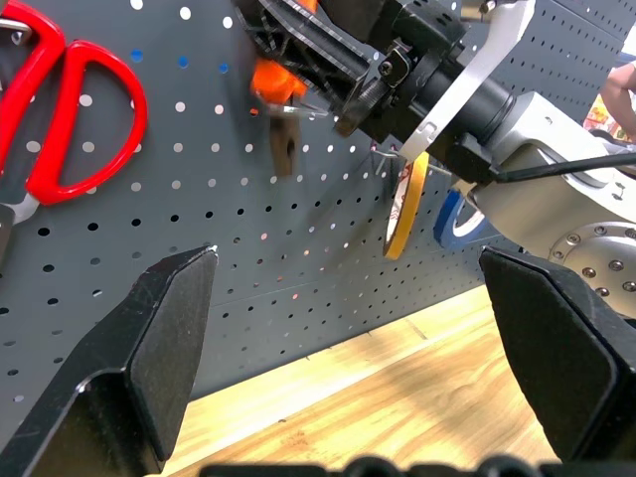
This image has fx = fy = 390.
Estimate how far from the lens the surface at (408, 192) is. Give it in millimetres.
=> Approx. 275 mm
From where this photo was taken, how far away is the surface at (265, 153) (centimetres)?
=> Approx. 27.3 cm
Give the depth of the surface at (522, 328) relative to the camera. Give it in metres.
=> Approx. 0.087 m
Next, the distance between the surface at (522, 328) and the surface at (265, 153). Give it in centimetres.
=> Approx. 21.9 cm
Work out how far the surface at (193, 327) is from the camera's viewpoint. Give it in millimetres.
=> Approx. 88 mm
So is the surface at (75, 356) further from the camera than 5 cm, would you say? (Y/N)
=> Y
